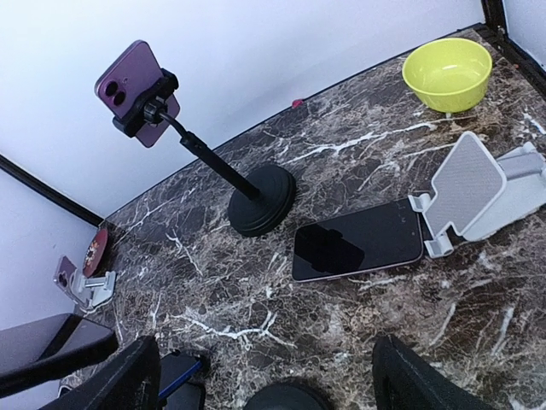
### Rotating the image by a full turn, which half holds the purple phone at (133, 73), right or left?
left

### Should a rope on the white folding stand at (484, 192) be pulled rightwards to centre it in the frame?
no

